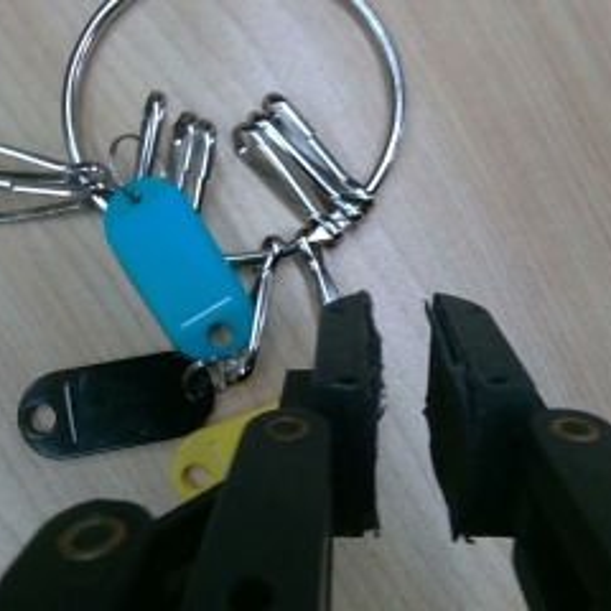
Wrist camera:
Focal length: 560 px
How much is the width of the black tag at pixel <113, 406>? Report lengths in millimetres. 21 mm
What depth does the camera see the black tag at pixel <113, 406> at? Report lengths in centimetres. 13.5 cm
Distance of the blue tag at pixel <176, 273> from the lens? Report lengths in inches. 5.2 in
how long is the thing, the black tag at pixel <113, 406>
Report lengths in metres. 0.047 m
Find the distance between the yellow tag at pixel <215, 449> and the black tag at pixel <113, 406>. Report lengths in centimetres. 2.7 cm
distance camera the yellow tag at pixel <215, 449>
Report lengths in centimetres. 13.3 cm
